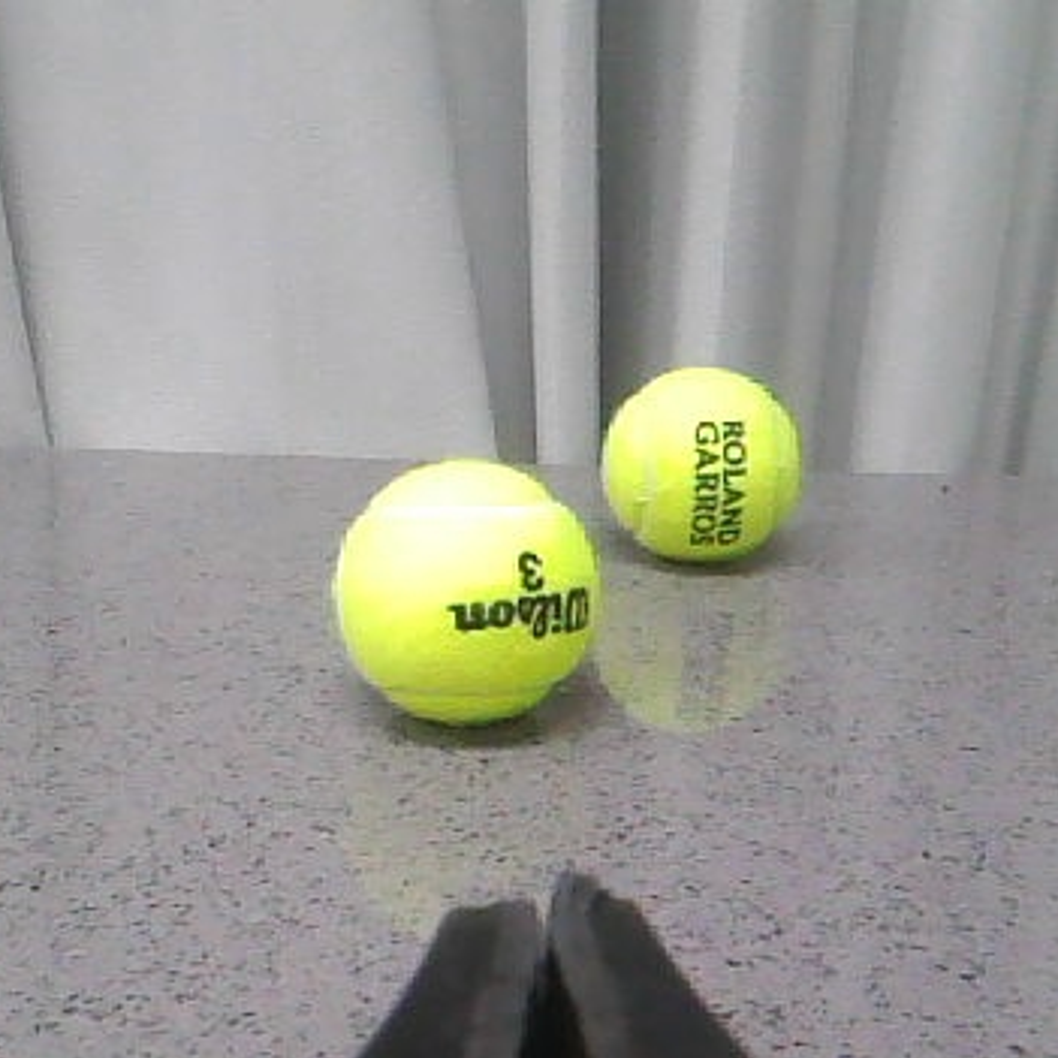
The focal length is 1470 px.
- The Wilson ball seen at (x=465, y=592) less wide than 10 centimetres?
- yes
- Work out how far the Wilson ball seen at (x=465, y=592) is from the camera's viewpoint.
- approximately 35.0 centimetres
